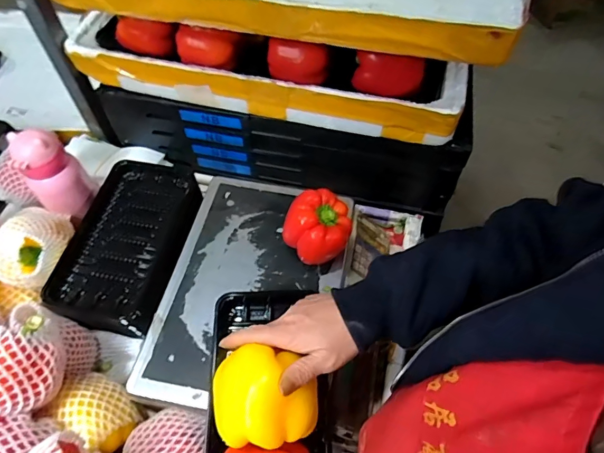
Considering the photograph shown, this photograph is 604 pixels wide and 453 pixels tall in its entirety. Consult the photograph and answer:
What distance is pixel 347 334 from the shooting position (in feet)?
1.285

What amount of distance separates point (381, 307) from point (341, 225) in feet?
0.499

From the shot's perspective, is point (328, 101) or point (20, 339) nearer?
point (20, 339)

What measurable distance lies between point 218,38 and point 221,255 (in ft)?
0.984

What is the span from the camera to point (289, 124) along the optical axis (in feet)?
2.029

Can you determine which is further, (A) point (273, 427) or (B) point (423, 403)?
(A) point (273, 427)

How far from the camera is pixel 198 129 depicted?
0.675m

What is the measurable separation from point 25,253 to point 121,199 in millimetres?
144

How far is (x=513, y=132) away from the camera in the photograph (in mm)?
1945

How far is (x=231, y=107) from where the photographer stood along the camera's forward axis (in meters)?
0.619

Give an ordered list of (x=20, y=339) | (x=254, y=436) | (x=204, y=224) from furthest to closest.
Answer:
(x=204, y=224) → (x=20, y=339) → (x=254, y=436)

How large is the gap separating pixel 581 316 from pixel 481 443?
103 mm

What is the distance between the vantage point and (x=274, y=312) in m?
0.516

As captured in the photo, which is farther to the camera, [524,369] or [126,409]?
[126,409]

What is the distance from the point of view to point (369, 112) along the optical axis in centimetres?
55.6

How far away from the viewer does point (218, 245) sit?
23.11 inches

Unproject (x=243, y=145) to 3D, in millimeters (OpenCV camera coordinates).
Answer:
(-97, -133, 684)

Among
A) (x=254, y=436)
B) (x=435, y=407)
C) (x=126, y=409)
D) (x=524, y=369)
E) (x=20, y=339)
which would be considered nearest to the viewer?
(x=524, y=369)

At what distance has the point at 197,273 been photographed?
0.564m

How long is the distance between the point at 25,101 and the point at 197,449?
3.025 feet

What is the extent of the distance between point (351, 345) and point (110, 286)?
0.349 m

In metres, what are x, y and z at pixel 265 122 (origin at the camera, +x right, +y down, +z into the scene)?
(-0.055, -0.157, 0.628)

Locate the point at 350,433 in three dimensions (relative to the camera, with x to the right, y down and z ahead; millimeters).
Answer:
(60, 257, 511)
